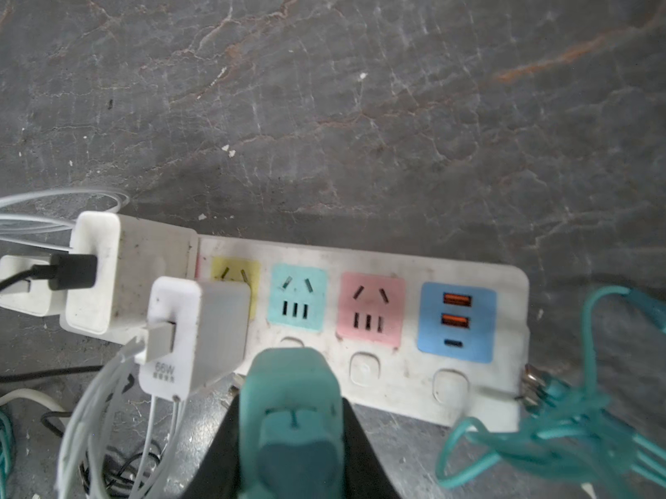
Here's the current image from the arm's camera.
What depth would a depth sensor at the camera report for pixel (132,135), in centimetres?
21.9 cm.
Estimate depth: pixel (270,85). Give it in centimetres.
20.4 cm.
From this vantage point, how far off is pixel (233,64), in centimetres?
20.9 cm.
